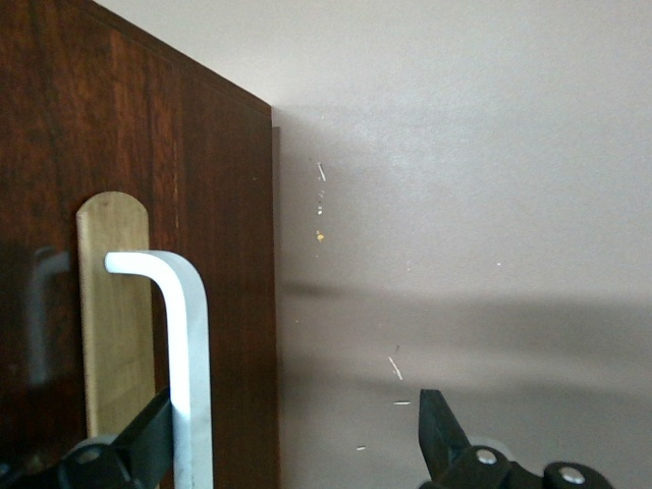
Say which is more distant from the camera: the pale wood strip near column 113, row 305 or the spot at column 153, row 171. the spot at column 153, row 171
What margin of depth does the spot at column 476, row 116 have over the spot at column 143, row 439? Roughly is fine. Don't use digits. one hundred twenty millimetres
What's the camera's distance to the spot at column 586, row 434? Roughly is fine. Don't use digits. two hundred thirty-two millimetres
